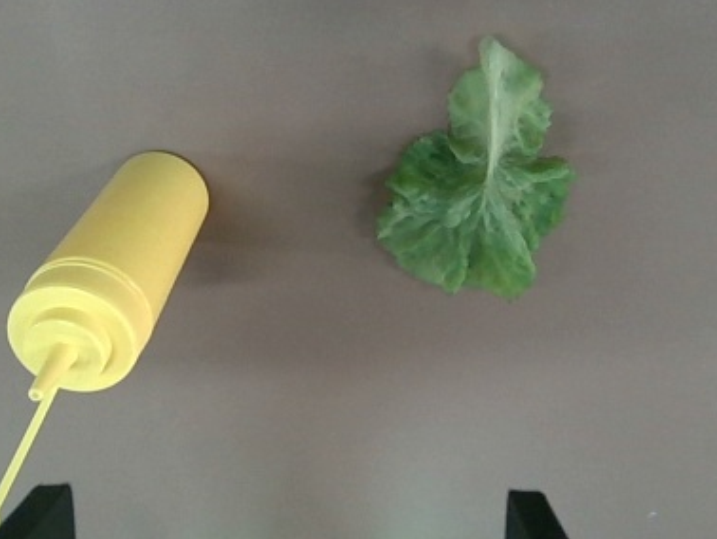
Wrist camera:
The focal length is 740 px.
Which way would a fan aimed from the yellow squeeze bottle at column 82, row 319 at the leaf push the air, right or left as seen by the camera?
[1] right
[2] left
[1]
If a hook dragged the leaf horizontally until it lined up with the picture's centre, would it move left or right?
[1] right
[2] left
[2]
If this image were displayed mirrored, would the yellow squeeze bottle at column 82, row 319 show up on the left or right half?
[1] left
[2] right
[2]
